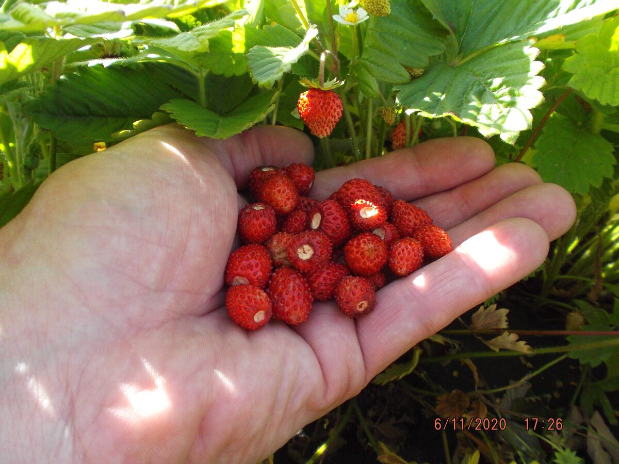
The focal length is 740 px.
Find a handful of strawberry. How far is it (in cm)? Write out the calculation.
Location: (321, 247)
Edge pixels: (226, 265), (443, 230)
Apparent size = √((443 - 226)² + (265 - 230)²) = 220 px
Actual size ≈ 6.6 cm
Depth = focal length · actual size / apparent size = 740 · 6.6 / 220 = 22.2 cm
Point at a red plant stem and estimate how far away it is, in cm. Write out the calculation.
Location: (542, 124)
Edge pixels: (514, 162), (568, 88)
Apparent size = √((568 - 514)² + (162 - 88)²) = 92 px
Actual size ≈ 2.9 cm
Depth = focal length · actual size / apparent size = 740 · 2.9 / 92 = 23.3 cm
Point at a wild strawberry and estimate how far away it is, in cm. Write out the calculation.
Location: (290, 296)
Edge pixels: (282, 267), (296, 324)
Apparent size = √((296 - 282)² + (324 - 267)²) = 59 px
Actual size ≈ 1.6 cm
Depth = focal length · actual size / apparent size = 740 · 1.6 / 59 = 20.1 cm
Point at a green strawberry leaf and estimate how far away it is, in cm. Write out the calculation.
Location: (99, 102)
Edge pixels: (30, 114), (178, 92)
Apparent size = √((178 - 30)² + (114 - 92)²) = 150 px
Actual size ≈ 4.2 cm
Depth = focal length · actual size / apparent size = 740 · 4.2 / 150 = 20.7 cm
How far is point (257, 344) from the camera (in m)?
0.195
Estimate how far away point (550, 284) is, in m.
0.277
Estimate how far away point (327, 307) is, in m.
0.216
